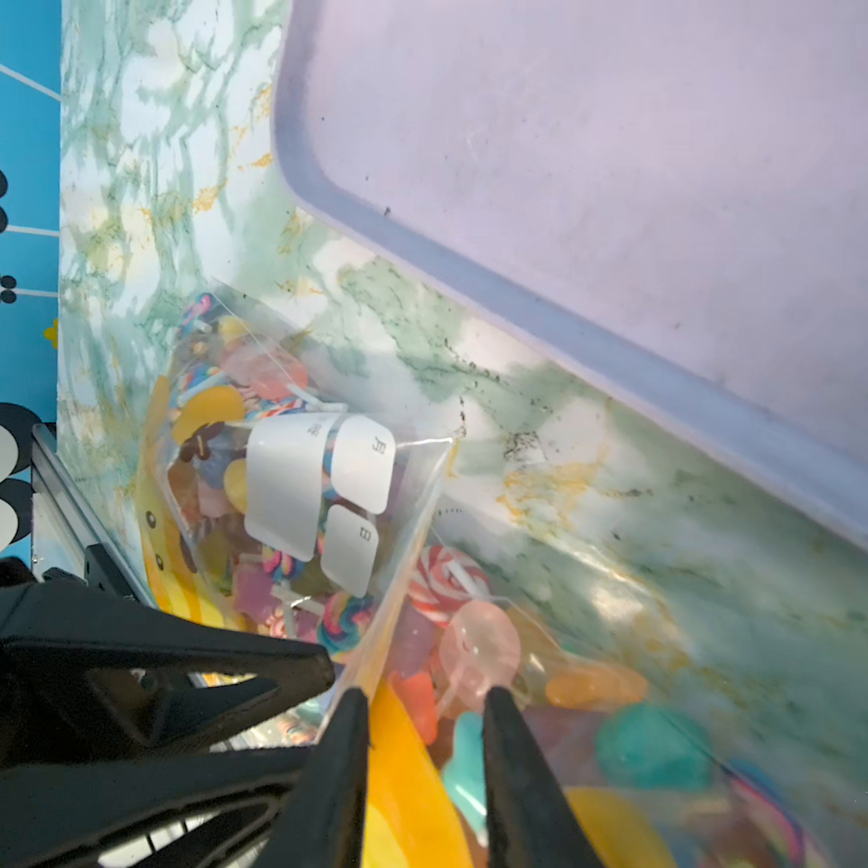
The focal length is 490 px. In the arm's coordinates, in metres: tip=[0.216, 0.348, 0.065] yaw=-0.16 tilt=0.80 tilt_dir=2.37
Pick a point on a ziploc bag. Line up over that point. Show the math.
Ziploc bag: pixel (297, 487)
Going straight down, the gripper lands at: (506, 650)
Gap right in the image ~ -0.072 m
Gap up in the image ~ 0.031 m
Image right, in the arm's axes = (cos(yaw), sin(yaw)) = (cos(-0.16), sin(-0.16)) = (0.987, -0.159)
Image up, in the arm's axes = (-sin(yaw), cos(yaw)) = (0.159, 0.987)
Move = gap right * image right + gap up * image up = -0.072 * (0.987, -0.159) + 0.031 * (0.159, 0.987) = (-0.066, 0.042) m
New position = tip + move = (0.216, 0.348) + (-0.066, 0.042) = (0.150, 0.390) m
Distance to move = sqrt((-0.066)**2 + 0.042**2) = 0.078 m
Already lined up (within 0.02 m)? 0.078 >= 0.02, so no
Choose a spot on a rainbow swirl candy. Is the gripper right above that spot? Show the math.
Rainbow swirl candy: pixel (346, 620)
Going straight down, the gripper lands at: (506, 650)
Gap right in the image ~ -0.055 m
Gap up in the image ~ -0.007 m (measured in the arm's xy plane; from this camera angle, the point appears above the landing spot)
Image right, in the arm's axes = (cos(yaw), sin(yaw)) = (cos(-0.16), sin(-0.16)) = (0.987, -0.159)
Image up, in the arm's axes = (-sin(yaw), cos(yaw)) = (0.159, 0.987)
Move = gap right * image right + gap up * image up = -0.055 * (0.987, -0.159) + (-0.007) * (0.159, 0.987) = (-0.055, 0.002) m
New position = tip + move = (0.216, 0.348) + (-0.055, 0.002) = (0.161, 0.350) m
Distance to move = sqrt((-0.055)**2 + 0.002**2) = 0.055 m
Lined up (within 0.02 m)? 0.055 >= 0.02, so no
